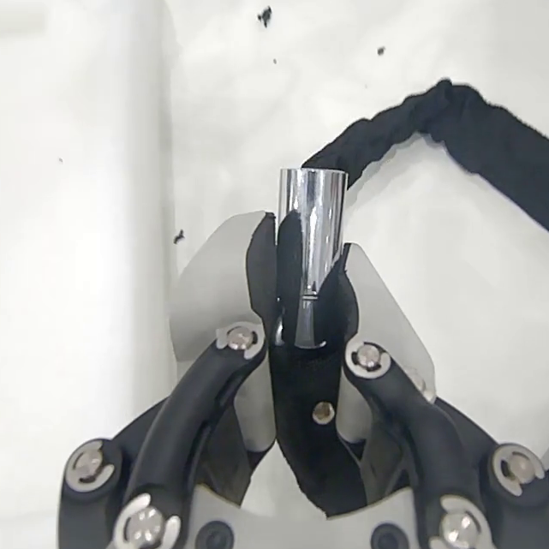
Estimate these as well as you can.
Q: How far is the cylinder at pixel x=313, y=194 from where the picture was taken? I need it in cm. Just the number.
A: 12
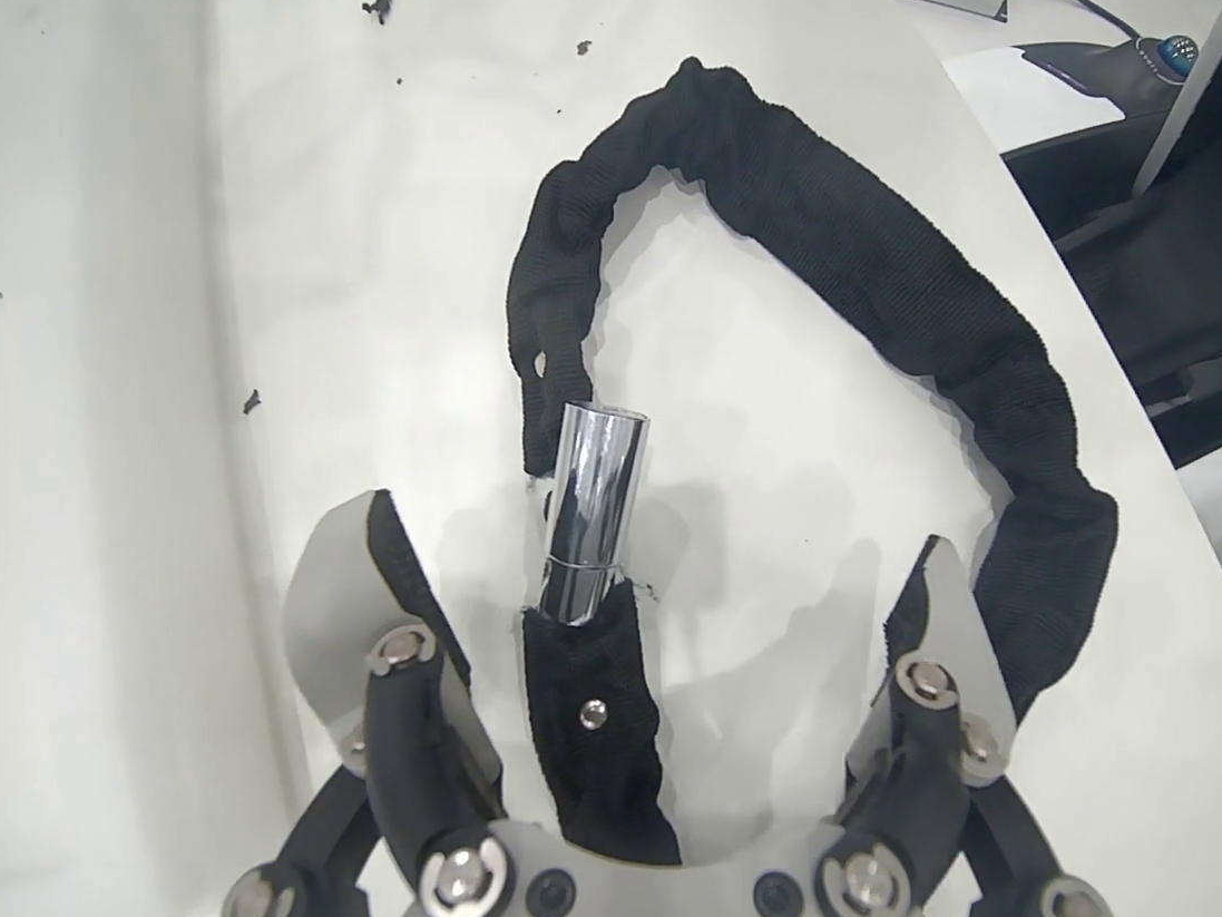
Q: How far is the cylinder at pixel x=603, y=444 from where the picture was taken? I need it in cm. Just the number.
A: 11
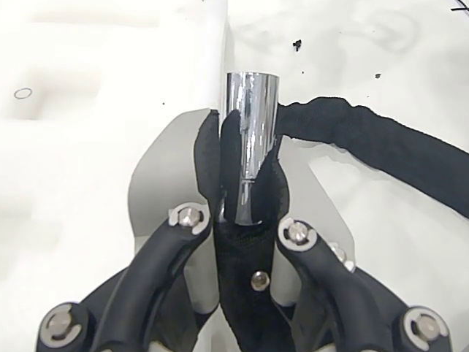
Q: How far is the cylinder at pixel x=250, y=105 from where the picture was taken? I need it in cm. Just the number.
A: 12
